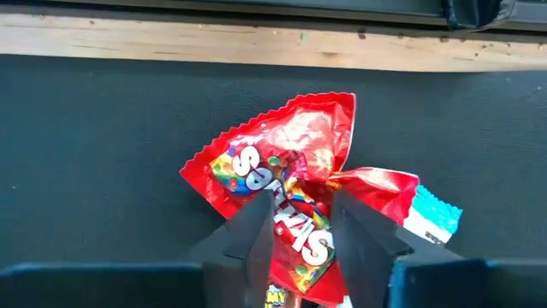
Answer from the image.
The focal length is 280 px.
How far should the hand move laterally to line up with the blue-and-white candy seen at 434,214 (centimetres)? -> right by 4.9 centimetres
